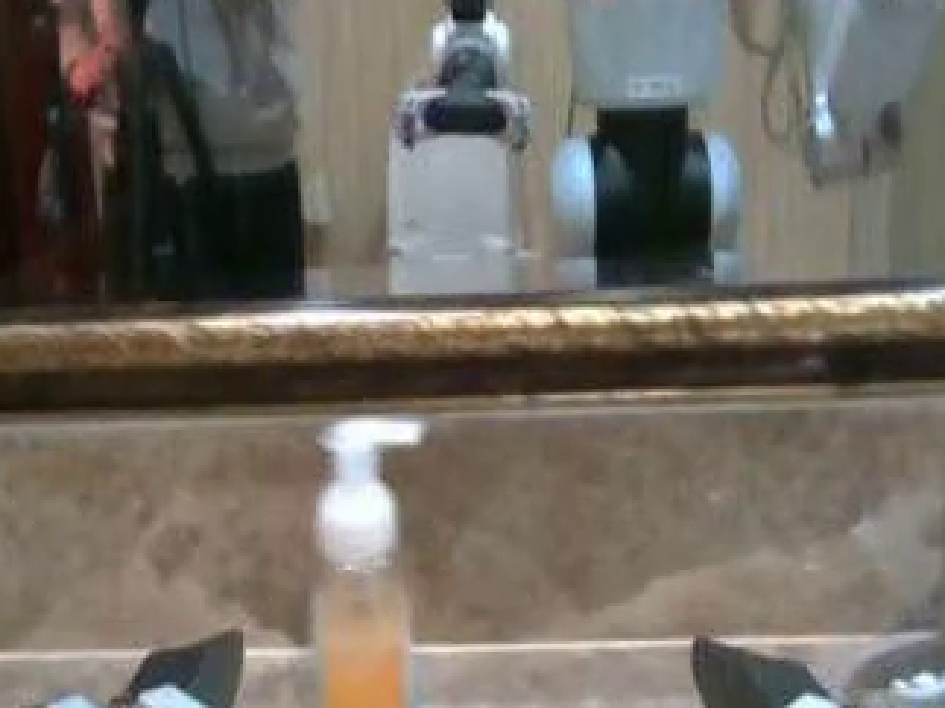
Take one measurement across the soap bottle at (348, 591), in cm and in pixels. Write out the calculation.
True size ~ 3.8 cm
Edges: (316, 590), (404, 594)
Size in the image = sqrt((404 - 316)**2 + (594 - 590)**2) = 88 px
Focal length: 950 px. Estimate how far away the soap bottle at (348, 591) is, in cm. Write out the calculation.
Depth = focal length * true size / size in the image = 950 * 3.8 / 88 = 41.0 cm
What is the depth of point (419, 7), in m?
1.837
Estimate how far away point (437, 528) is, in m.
0.495
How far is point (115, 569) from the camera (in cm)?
50.3
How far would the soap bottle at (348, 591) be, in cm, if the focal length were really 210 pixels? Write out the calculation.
Depth = focal length * true size / size in the image = 210 * 3.8 / 88 = 9.1 cm
